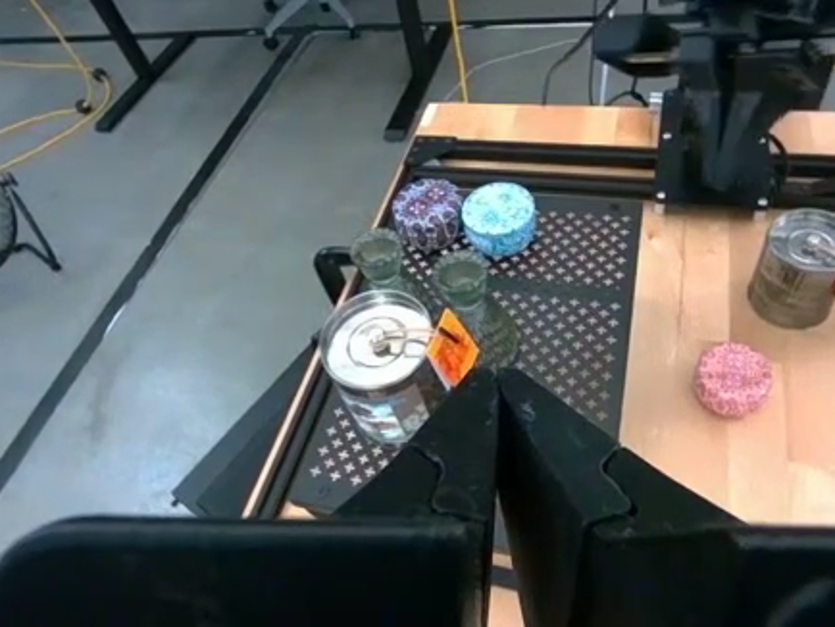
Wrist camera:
So the gripper opens to 6 inches. Is the purple-speckled holder seen at (430, 197) narrow enough for it? (Y/N) Y
Express, in the camera's frame, the shift needed to bring the purple-speckled holder seen at (430, 197) to the location of the orange tag seen at (451, 349): left/right, up/down, forward/back. 0.6 inches right, 4.7 inches down and 5.6 inches back
